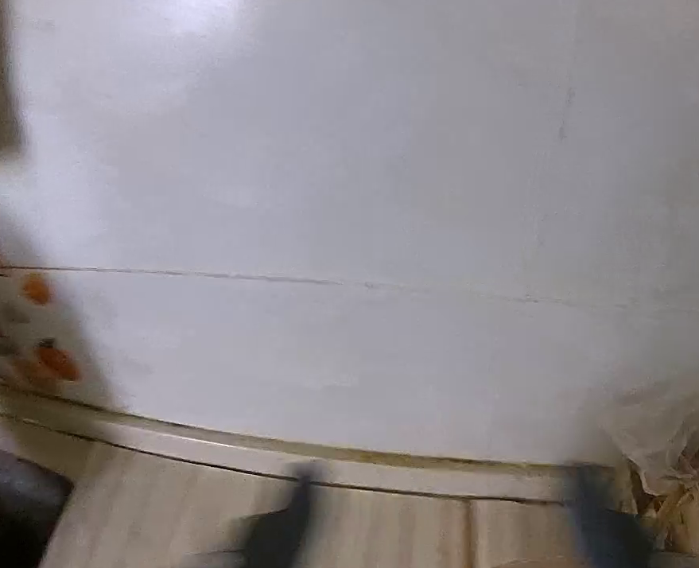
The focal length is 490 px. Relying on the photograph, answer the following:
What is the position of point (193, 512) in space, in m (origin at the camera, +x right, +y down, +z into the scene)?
(-0.162, 0.215, 0.425)

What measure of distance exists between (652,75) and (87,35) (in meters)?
0.317

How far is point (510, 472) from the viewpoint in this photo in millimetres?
403

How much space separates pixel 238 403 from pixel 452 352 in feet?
0.656

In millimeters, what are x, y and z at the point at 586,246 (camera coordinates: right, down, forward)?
(140, -25, 266)

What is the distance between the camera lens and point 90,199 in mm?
313

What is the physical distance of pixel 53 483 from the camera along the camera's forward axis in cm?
44.7

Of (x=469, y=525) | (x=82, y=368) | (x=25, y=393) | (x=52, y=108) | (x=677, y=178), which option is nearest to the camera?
(x=677, y=178)

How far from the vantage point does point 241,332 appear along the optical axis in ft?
1.193

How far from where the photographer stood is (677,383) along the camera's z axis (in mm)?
306

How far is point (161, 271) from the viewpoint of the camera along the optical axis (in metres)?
0.341

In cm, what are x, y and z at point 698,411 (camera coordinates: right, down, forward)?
(26.3, 9.3, 29.3)

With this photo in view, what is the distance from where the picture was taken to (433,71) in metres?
0.228

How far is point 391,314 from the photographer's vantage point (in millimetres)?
326

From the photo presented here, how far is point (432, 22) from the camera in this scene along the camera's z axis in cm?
21.2

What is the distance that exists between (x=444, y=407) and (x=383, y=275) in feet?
0.436

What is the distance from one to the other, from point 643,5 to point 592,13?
2.7 cm

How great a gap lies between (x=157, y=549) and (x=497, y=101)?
0.459 metres

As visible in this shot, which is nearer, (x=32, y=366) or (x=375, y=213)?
(x=375, y=213)

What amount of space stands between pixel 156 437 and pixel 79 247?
0.733 feet

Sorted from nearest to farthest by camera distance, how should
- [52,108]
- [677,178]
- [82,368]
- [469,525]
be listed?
[677,178] < [52,108] < [469,525] < [82,368]

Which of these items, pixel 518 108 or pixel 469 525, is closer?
pixel 518 108

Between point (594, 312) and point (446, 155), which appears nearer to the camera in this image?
point (446, 155)
